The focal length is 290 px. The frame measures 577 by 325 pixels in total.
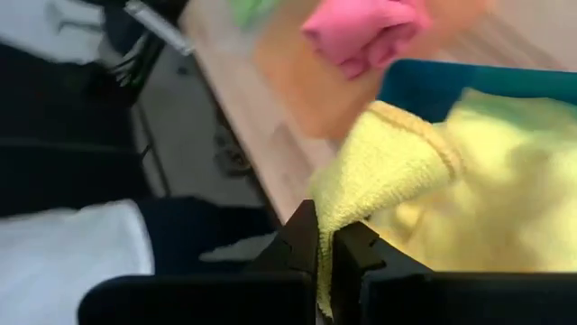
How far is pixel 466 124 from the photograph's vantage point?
270mm

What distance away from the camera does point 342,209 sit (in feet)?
0.302

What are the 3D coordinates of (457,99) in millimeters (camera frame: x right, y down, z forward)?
(175, -69, 314)

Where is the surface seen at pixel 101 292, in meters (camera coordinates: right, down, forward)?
(-0.024, 0.016, 0.036)

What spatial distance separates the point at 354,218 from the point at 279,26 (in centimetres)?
47.3

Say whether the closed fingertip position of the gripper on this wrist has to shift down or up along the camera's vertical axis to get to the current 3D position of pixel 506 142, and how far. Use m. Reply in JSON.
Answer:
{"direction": "up", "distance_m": 0.037}

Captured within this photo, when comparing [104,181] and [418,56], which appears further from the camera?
[104,181]

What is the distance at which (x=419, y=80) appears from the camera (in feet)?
1.033

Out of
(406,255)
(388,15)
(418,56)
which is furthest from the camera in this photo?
(418,56)

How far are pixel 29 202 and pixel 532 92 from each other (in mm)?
2229

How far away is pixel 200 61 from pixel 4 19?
231.2 centimetres

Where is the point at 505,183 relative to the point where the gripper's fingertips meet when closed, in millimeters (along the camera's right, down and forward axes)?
(162, -2, 129)

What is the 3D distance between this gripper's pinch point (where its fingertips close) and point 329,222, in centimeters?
2.2

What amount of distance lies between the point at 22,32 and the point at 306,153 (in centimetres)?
264.7

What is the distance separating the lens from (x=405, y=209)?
27.6cm

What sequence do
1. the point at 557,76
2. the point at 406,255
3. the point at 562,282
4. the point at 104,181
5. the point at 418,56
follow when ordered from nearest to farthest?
the point at 562,282, the point at 406,255, the point at 557,76, the point at 418,56, the point at 104,181

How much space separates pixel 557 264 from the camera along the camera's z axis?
0.649ft

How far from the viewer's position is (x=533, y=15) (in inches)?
11.14

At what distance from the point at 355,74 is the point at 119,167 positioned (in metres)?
2.321

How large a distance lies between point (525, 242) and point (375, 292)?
226mm

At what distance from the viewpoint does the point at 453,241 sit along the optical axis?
24.9 centimetres

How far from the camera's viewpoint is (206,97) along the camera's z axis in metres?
0.613

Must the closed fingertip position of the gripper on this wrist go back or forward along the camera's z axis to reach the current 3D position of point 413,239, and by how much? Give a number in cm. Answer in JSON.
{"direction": "forward", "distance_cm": 16.1}

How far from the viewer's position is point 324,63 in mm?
431

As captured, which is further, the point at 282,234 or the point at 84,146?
the point at 84,146

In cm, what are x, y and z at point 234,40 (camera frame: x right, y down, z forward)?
(-11.5, -23.9, 56.6)

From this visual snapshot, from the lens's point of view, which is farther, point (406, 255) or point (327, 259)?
point (327, 259)
